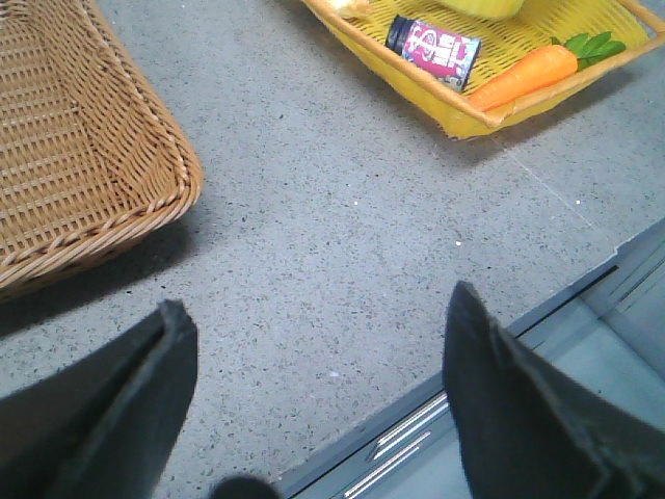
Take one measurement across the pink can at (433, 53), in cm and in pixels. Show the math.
Physical size: about 7.7 cm
Endpoints: (387, 39), (472, 66)
Size in the image = sqrt((472 - 387)^2 + (66 - 39)^2) = 89 px
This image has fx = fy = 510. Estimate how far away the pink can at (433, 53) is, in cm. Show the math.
Distance = focal length * physical size / size in the image = 510 * 7.7 / 89 = 44.1 cm
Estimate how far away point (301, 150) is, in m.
0.411
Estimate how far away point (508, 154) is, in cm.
43.9
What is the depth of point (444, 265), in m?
0.356
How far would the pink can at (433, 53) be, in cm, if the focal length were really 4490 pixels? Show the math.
Distance = focal length * physical size / size in the image = 4490 * 7.7 / 89 = 388.5 cm
